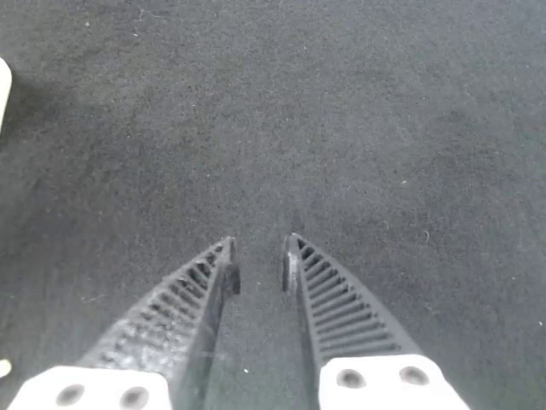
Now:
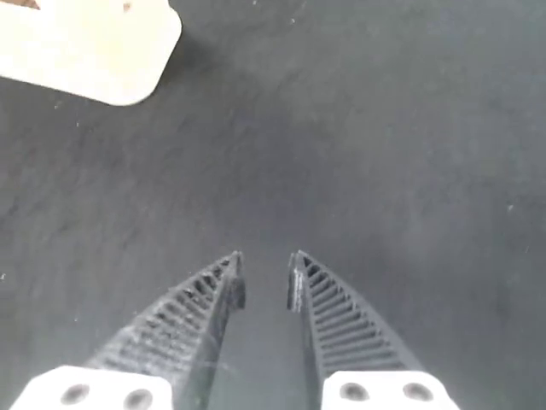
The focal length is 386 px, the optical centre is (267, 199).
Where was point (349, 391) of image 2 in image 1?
on the gripper
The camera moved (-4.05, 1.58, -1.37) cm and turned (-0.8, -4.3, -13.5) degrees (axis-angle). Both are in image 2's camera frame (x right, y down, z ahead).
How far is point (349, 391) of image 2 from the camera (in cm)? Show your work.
In image 1: it moves with the camera, so can't triangulate
Depth ~ 7.8 cm
